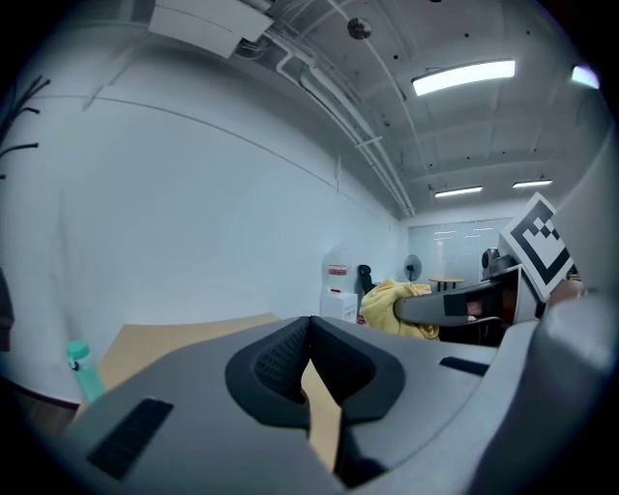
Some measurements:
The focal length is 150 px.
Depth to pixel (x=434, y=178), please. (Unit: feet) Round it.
11
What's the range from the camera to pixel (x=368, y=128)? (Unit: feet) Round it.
5
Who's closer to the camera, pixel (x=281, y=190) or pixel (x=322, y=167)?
pixel (x=281, y=190)
